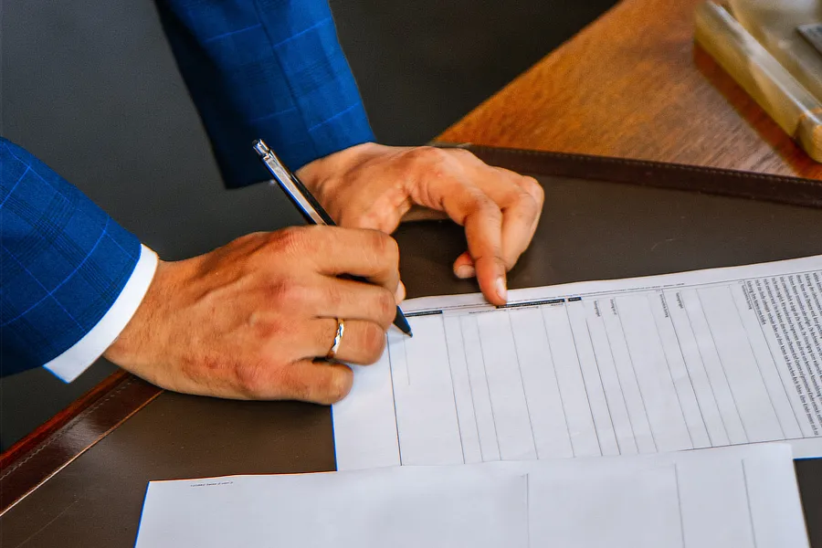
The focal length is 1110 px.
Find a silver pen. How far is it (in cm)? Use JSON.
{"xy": [309, 206], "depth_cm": 59.1}
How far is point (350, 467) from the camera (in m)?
0.54
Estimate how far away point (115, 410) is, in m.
0.57
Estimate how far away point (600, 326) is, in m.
0.58
